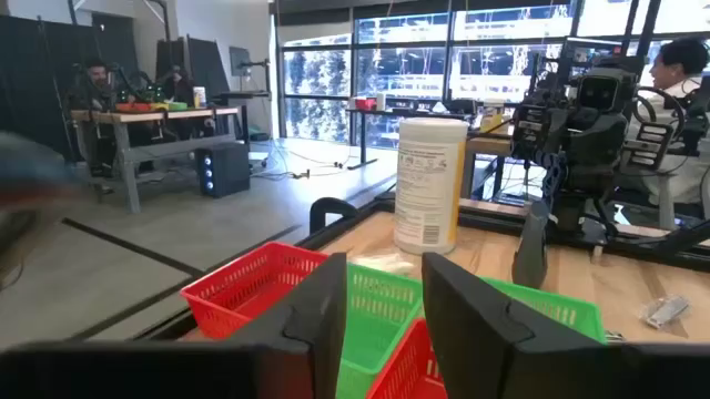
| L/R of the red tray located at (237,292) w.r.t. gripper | left |
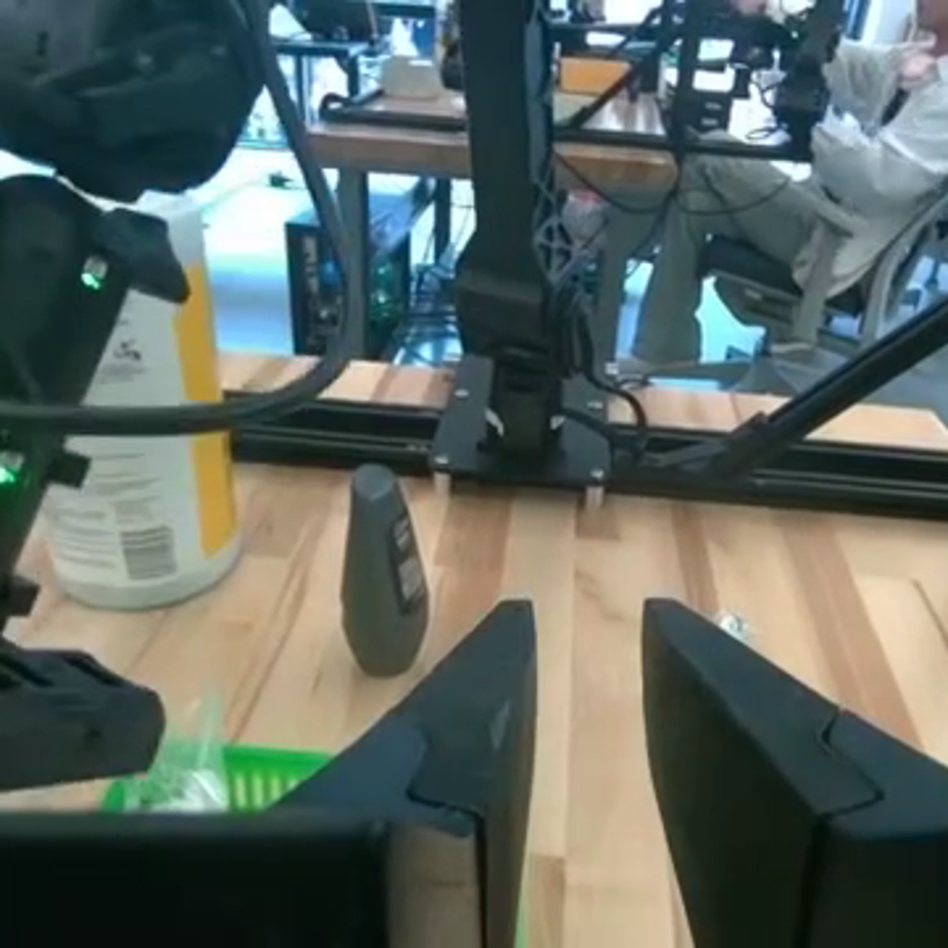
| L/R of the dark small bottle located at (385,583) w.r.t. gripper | left |
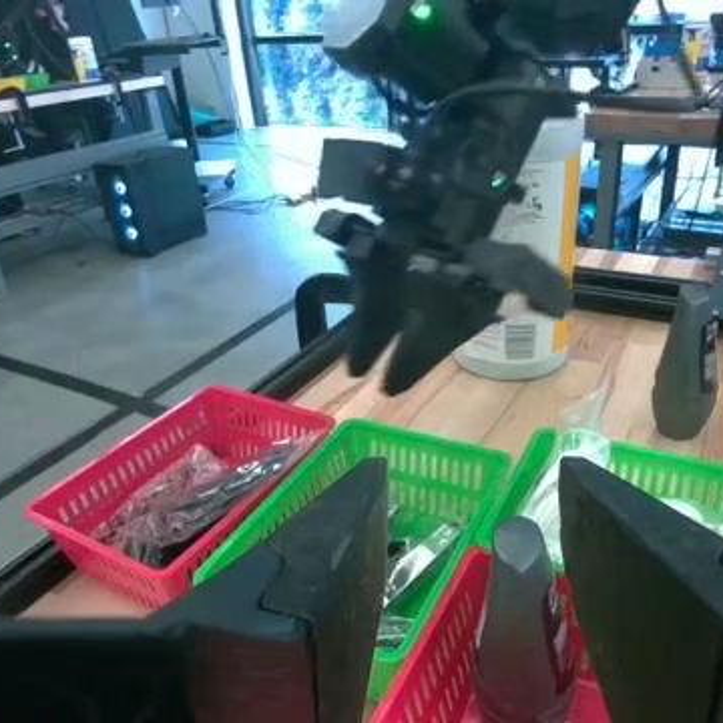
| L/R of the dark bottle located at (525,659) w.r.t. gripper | right |
